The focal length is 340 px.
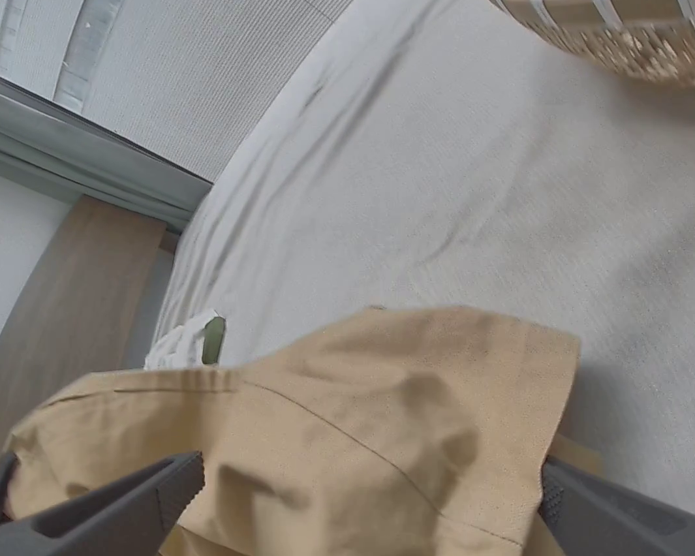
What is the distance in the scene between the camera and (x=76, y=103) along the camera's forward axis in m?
1.021

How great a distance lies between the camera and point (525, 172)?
178mm

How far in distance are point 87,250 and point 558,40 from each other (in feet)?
4.665

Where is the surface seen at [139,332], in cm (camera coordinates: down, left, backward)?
(18.9, 74.3, -109.0)

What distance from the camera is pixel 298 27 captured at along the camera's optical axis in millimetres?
965

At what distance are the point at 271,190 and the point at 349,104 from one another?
0.653ft

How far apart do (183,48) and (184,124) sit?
11.35 inches

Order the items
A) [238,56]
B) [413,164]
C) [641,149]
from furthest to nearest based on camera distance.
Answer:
1. [238,56]
2. [413,164]
3. [641,149]

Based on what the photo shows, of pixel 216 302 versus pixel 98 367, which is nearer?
pixel 216 302

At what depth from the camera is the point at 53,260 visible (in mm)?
966

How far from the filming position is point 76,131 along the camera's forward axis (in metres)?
0.989

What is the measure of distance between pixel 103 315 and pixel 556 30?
1.281 meters

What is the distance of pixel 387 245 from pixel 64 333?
3.665ft

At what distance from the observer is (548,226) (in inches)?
6.13

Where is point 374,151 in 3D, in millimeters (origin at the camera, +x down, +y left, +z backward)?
(-127, -27, -329)

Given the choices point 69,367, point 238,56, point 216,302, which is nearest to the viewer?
point 216,302

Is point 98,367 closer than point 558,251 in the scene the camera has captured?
No

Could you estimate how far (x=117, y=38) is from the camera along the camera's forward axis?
0.891 meters

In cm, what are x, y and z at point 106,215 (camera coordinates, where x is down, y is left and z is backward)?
(-25.8, 98.4, -120.3)

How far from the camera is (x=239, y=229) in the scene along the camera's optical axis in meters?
0.623

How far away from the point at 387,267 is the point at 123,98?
135.5 cm

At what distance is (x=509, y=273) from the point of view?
0.548 ft
